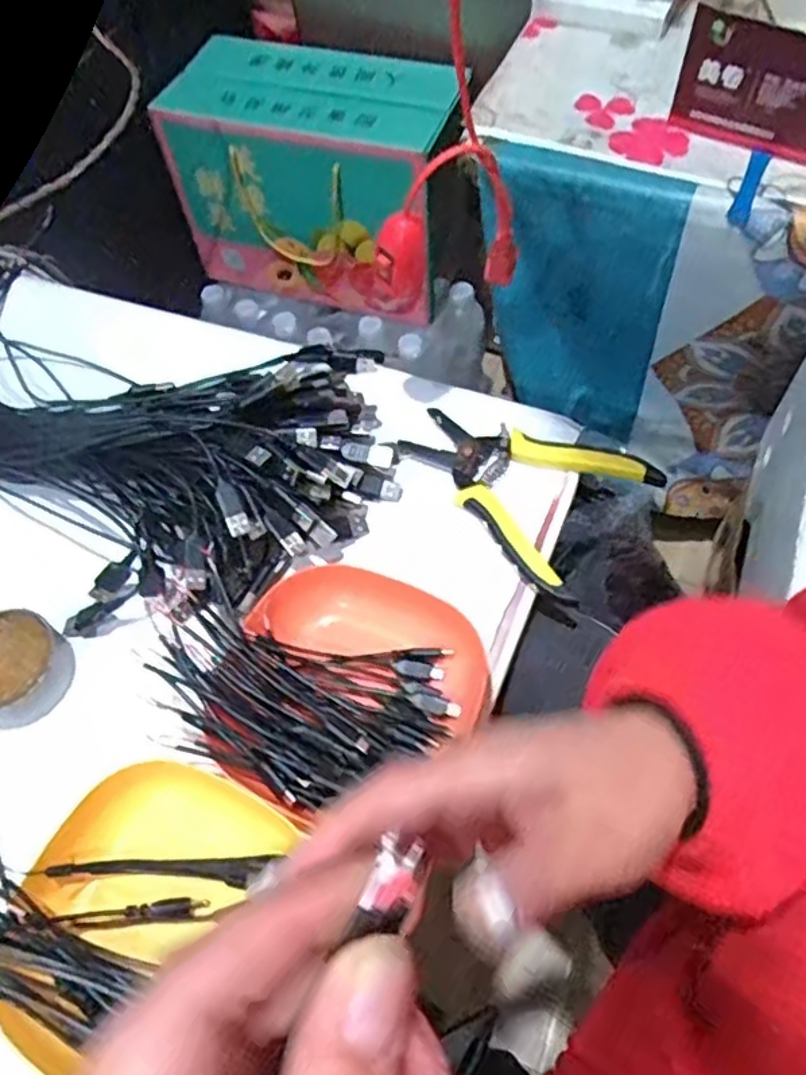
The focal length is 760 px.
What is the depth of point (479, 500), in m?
0.49
